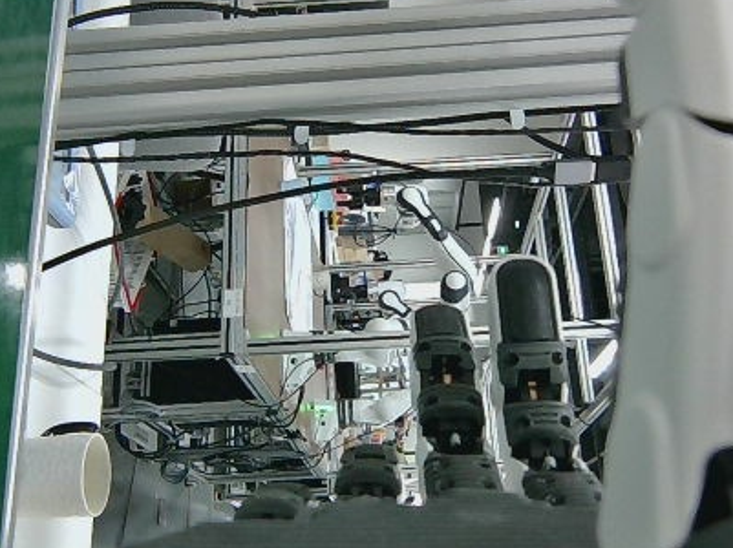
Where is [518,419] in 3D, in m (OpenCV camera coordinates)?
(0.037, 0.036, 0.209)

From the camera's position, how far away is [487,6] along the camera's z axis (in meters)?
0.480

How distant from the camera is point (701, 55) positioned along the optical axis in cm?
7.5

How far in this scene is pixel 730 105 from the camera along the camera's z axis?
0.072m

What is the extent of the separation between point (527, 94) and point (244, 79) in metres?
0.159

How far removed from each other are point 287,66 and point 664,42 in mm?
409

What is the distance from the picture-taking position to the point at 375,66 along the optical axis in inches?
18.49

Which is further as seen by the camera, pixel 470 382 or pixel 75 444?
pixel 75 444

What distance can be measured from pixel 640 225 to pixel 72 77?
45.1 cm

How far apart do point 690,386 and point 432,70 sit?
423mm

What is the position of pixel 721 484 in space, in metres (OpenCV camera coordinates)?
(0.028, 0.017, 0.068)

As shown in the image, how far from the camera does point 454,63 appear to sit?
18.53 inches

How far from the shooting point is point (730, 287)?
0.224ft

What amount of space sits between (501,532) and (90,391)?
110.5 centimetres

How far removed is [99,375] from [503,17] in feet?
2.828

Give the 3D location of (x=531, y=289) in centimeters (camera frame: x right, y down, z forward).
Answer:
(4.5, 0.4, 23.4)

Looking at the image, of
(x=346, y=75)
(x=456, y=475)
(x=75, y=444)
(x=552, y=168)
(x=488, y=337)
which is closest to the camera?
(x=456, y=475)

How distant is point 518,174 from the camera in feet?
1.802

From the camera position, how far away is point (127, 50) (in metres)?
0.487

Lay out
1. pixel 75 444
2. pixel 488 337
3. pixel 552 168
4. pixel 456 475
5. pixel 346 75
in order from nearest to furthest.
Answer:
pixel 456 475 < pixel 488 337 < pixel 346 75 < pixel 552 168 < pixel 75 444

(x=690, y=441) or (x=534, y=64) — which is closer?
(x=690, y=441)

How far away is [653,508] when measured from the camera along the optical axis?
71 mm

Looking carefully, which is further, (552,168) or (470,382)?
(552,168)
